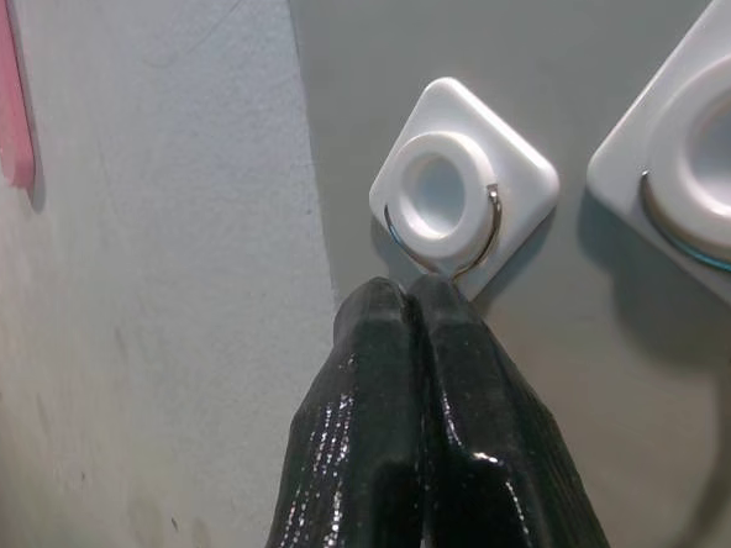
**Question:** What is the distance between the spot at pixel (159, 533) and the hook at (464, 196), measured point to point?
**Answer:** 35.0 cm

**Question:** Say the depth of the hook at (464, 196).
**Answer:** 10.6 cm

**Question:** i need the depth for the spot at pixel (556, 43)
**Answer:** 9.0 cm

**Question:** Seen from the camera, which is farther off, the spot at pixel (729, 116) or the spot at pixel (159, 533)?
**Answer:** The spot at pixel (159, 533)

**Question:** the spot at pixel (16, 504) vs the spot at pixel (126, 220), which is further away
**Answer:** The spot at pixel (16, 504)

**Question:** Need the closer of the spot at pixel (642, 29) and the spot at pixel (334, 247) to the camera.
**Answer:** The spot at pixel (642, 29)

